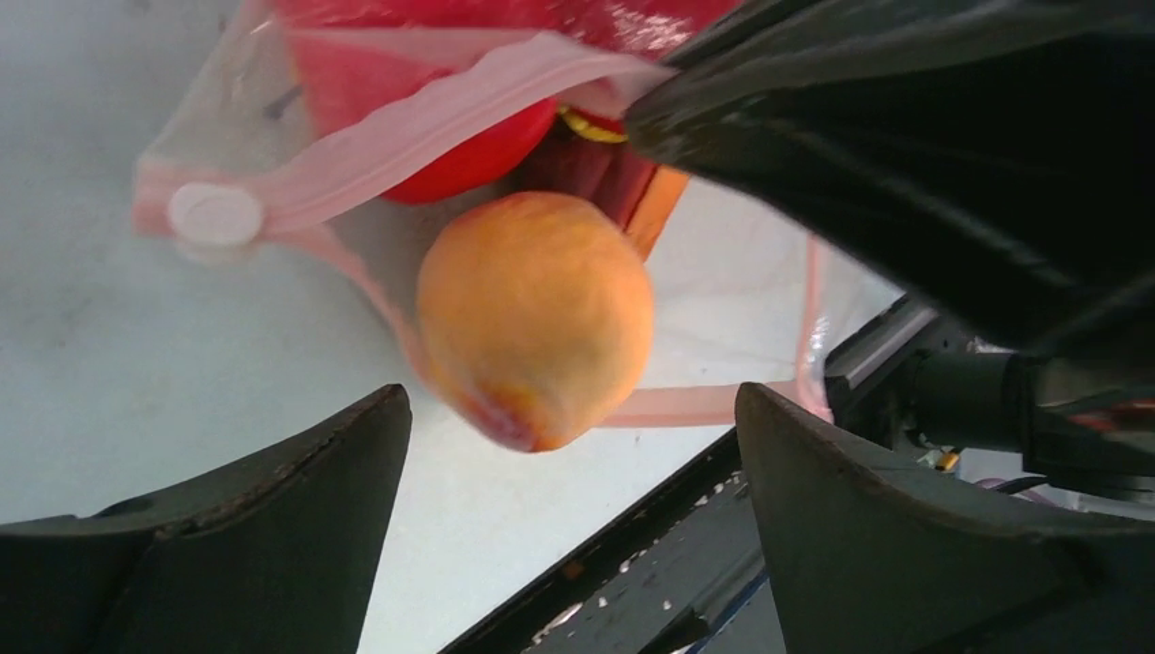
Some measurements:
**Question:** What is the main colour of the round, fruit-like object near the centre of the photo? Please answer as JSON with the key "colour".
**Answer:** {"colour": "orange"}

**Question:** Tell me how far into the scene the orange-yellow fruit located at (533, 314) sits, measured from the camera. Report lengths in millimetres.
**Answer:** 155 mm

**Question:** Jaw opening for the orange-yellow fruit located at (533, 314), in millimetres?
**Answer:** 72 mm

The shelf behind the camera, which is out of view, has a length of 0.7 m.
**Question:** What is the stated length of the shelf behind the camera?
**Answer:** The stated length of the shelf is 0.7 m.

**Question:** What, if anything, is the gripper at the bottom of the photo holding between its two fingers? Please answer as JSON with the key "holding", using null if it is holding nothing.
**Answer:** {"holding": null}

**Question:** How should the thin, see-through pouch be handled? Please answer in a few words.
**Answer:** Gently, without tearing the film.

